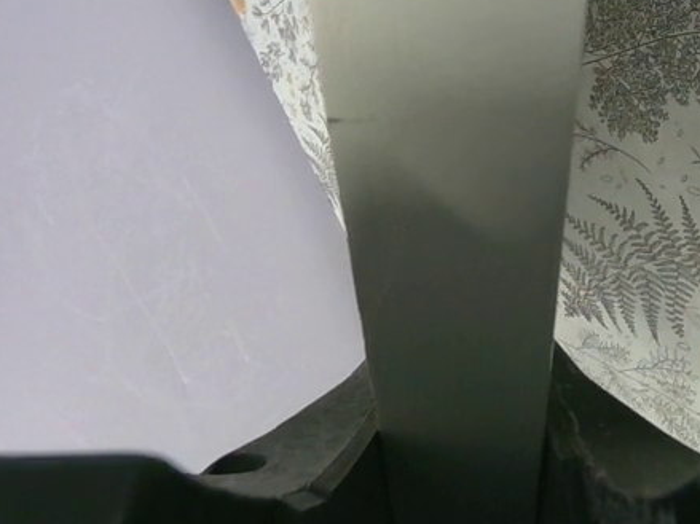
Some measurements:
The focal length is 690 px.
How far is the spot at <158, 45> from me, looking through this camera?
Estimated at 77.9 centimetres.
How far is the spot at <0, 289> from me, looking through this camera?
Estimated at 71.3 centimetres.
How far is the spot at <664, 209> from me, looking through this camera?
Estimated at 34.2 centimetres.
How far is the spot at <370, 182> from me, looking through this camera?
Estimated at 7.2 centimetres.
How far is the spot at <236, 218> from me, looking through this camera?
Estimated at 79.0 centimetres.
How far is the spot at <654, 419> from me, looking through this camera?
Estimated at 43.4 centimetres.
